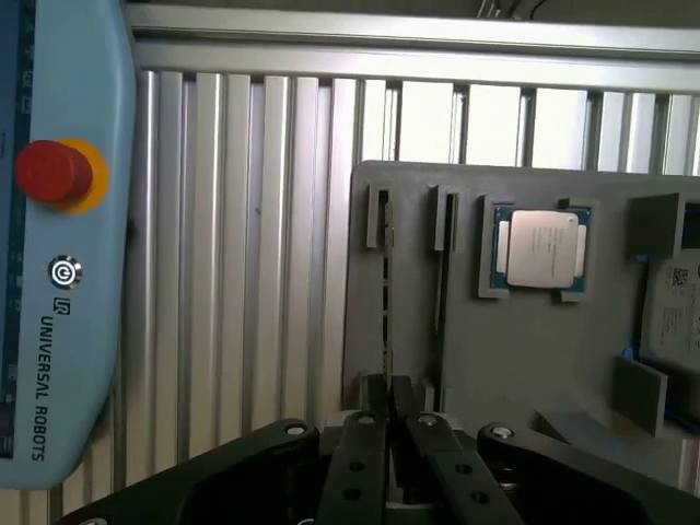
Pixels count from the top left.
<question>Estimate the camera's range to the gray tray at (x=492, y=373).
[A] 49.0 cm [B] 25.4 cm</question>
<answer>B</answer>
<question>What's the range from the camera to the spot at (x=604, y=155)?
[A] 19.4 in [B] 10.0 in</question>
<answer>B</answer>
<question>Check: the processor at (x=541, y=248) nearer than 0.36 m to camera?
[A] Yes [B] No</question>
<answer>A</answer>
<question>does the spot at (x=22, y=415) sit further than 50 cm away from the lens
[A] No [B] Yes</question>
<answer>A</answer>
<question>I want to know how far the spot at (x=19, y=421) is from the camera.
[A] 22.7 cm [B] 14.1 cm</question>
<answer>A</answer>
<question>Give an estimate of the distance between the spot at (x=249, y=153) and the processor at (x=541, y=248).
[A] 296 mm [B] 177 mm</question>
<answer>B</answer>
